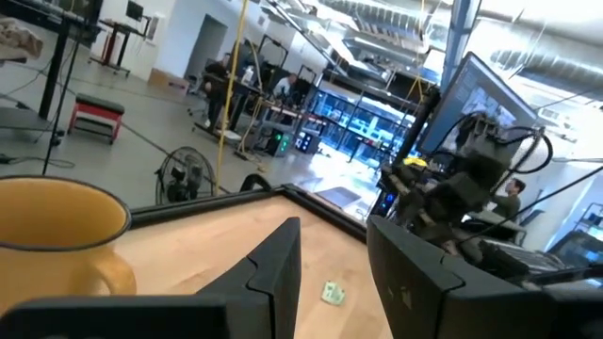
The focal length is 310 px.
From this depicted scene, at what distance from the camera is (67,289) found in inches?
8.61

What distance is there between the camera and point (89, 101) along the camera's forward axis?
8.942 ft

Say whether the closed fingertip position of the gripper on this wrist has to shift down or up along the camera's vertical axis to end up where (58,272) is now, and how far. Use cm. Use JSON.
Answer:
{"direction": "down", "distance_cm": 5.1}

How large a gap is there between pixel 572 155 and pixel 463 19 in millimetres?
2547

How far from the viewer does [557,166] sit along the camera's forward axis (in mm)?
3959

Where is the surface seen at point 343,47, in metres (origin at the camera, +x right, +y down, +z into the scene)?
(0.665, -2.109, 5.132)

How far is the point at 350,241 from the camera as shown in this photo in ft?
2.352

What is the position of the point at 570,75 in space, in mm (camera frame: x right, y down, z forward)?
(2933, -1065, 3322)

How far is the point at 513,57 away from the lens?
3.504 m

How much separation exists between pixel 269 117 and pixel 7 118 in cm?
294.7

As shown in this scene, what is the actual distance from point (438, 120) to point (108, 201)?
45.75 inches

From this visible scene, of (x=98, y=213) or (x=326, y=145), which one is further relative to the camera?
(x=326, y=145)

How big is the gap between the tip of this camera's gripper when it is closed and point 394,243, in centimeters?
3.1

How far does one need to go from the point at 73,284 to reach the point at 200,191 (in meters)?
1.757

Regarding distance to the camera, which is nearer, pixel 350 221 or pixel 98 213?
pixel 98 213

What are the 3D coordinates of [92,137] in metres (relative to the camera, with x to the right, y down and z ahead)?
(-2.020, -0.340, 2.891)

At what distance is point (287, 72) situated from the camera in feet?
15.603

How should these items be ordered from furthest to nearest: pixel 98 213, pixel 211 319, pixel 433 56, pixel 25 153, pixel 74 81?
pixel 433 56 > pixel 74 81 > pixel 25 153 > pixel 98 213 > pixel 211 319

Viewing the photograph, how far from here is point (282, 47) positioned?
4836 mm

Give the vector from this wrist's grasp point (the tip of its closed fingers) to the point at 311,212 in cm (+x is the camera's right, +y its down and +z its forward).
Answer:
(0.9, 8.4, 68.4)

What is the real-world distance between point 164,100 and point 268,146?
215.4 cm

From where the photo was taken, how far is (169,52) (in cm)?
529.8

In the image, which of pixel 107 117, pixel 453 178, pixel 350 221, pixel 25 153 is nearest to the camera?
pixel 453 178

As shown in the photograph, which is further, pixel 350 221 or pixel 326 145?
pixel 326 145

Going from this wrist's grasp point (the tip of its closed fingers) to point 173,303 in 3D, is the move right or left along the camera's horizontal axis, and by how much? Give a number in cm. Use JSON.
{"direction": "left", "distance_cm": 2.5}

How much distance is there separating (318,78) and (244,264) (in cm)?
532.4

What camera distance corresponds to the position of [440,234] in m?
0.439
